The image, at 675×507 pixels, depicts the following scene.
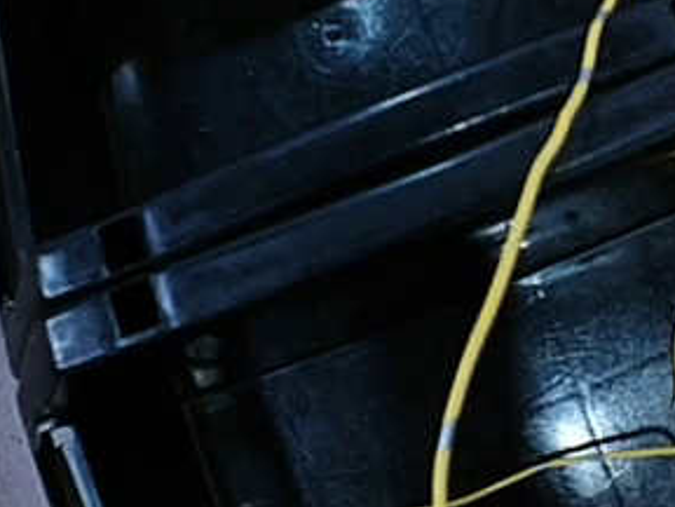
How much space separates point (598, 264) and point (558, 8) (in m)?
0.06

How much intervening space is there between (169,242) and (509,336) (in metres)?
0.09

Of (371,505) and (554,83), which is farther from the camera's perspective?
(371,505)

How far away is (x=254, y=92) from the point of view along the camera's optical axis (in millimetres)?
197

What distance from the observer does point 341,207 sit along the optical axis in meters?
0.11

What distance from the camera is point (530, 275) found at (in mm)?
176

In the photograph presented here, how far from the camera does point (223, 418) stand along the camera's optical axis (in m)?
0.19

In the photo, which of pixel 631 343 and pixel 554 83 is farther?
pixel 631 343

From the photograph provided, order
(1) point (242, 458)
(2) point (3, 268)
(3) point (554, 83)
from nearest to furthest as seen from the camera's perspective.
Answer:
(3) point (554, 83) < (2) point (3, 268) < (1) point (242, 458)

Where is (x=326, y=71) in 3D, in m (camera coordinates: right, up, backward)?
(-0.003, 0.045, -0.194)

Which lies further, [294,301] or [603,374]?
[603,374]

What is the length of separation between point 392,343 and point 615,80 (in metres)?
0.09

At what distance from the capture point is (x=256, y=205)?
109 mm

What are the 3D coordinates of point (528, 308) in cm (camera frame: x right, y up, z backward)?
(4.3, -1.3, -17.5)

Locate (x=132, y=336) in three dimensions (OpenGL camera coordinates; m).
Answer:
(-0.029, -0.012, -0.110)

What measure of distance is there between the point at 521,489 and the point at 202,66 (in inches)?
5.11

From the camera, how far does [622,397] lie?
6.59 inches

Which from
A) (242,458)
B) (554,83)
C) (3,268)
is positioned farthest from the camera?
(242,458)

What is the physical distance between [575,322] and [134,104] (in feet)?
0.41

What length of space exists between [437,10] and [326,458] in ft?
0.36

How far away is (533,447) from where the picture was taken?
170 millimetres

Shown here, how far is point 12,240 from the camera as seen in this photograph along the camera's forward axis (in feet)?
0.52

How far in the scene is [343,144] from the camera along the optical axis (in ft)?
0.35
